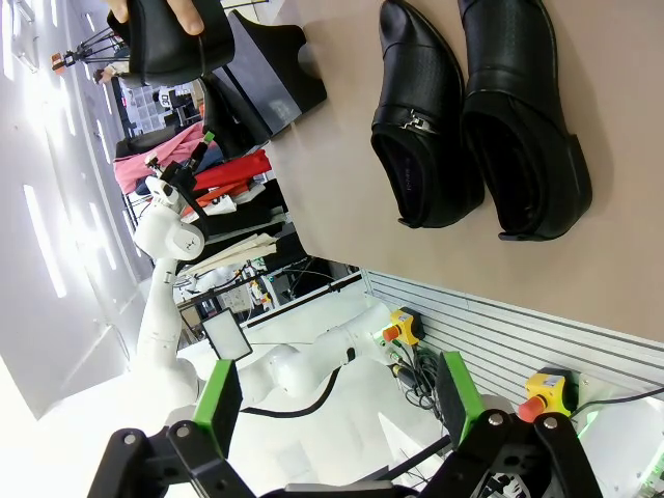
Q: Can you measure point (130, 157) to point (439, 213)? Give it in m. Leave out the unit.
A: 2.137
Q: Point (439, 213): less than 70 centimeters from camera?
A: Yes.
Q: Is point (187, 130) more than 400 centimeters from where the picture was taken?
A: No.
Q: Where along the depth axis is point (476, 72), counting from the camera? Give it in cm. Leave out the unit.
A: 26.5
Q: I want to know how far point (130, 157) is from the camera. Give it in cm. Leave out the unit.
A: 197.3
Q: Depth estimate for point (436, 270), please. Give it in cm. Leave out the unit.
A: 58.0
